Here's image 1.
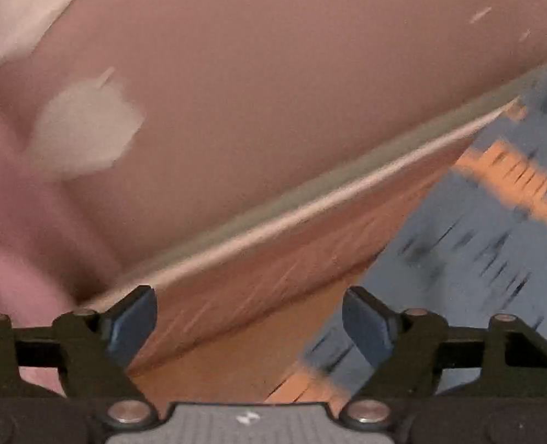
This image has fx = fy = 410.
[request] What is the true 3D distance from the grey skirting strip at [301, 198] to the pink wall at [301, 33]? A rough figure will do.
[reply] ~132 millimetres
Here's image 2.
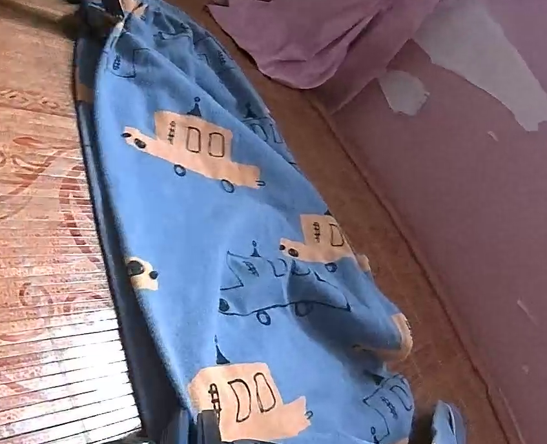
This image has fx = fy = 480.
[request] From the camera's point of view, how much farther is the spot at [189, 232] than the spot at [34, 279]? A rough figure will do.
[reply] ~78 millimetres
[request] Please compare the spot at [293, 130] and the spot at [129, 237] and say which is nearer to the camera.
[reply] the spot at [129, 237]
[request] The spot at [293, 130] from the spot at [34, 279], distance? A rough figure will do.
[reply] ~365 millimetres
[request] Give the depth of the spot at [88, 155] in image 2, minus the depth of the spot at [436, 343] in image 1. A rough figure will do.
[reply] 129 millimetres
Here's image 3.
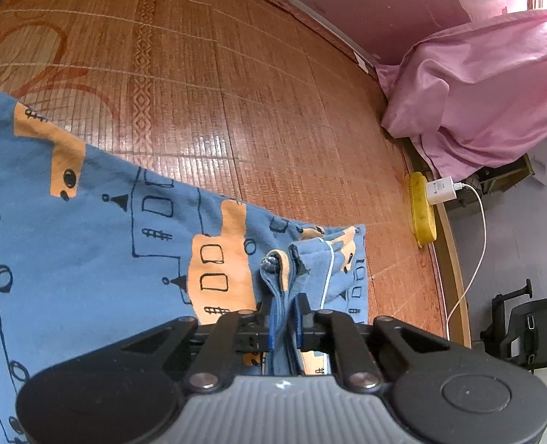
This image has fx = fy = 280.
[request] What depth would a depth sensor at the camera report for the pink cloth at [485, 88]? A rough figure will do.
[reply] ~435 millimetres
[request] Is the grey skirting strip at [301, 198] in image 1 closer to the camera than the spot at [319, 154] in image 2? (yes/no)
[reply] yes
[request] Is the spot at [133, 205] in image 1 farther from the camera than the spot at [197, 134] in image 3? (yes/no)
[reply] yes
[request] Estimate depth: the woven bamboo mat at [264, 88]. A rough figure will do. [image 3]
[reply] ~240 millimetres
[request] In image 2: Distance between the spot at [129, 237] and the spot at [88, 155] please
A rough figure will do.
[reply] ~51 millimetres
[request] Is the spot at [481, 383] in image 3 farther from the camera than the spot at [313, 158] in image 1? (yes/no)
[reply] no
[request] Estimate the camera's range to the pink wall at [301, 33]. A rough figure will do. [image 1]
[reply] ~273 millimetres
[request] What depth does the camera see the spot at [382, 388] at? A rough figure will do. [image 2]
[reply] ~276 millimetres
